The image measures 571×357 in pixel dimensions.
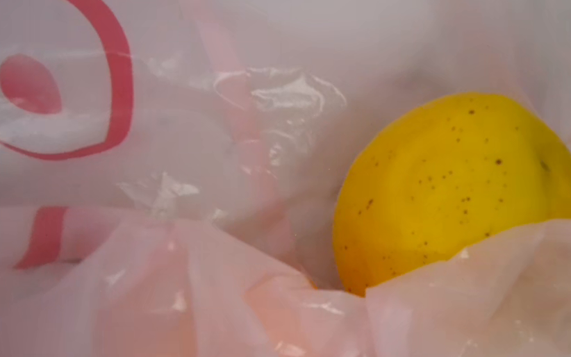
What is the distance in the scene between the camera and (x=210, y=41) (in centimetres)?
17.5

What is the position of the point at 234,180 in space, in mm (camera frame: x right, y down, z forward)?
(-15, 2, 165)

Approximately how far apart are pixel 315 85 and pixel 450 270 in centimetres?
9.8

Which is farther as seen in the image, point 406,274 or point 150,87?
point 150,87

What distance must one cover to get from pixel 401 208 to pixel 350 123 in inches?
2.80

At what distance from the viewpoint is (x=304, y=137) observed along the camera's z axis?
17.2 cm

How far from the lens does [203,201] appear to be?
16.2cm

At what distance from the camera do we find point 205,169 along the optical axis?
16.4 centimetres

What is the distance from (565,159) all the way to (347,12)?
101 millimetres

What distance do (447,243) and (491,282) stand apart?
13 millimetres

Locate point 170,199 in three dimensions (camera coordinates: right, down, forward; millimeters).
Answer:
(-34, 7, 160)

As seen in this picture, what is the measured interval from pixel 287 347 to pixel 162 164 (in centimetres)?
8.6

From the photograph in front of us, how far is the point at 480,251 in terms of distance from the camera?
0.095 m

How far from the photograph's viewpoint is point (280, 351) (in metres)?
0.092

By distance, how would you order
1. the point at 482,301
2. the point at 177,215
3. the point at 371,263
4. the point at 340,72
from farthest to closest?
1. the point at 340,72
2. the point at 177,215
3. the point at 371,263
4. the point at 482,301

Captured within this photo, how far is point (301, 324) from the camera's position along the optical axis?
0.094m

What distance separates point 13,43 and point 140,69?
0.108 feet

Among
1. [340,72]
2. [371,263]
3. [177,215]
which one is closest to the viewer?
[371,263]

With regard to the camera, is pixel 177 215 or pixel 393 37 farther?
pixel 393 37

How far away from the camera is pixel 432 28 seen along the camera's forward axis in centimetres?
19.1

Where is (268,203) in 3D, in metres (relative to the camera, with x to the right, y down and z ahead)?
(-0.004, 0.009, 0.165)

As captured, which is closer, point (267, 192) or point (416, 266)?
point (416, 266)

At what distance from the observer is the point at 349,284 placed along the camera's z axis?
0.408ft
